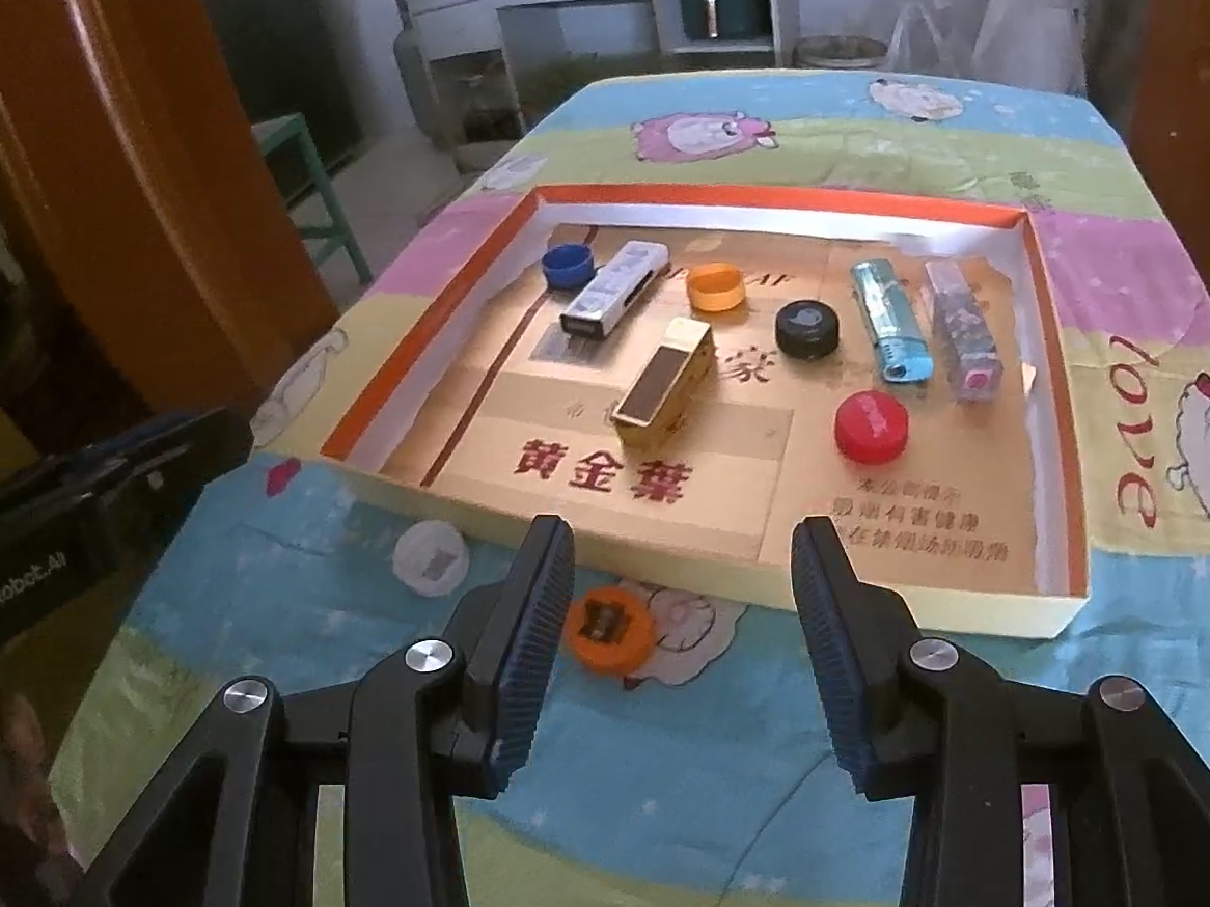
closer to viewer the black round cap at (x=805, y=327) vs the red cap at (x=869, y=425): red cap
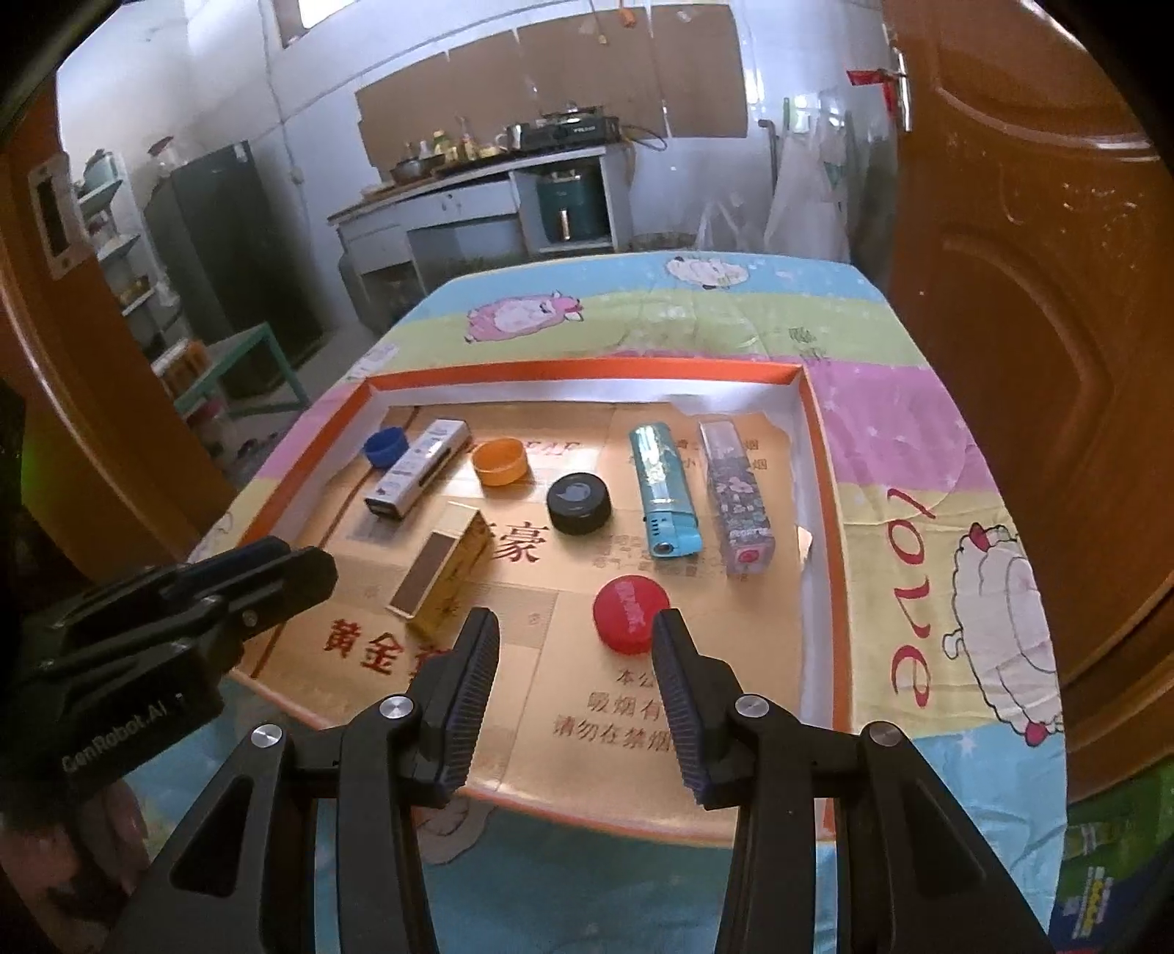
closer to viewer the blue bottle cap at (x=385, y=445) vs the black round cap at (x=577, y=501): black round cap
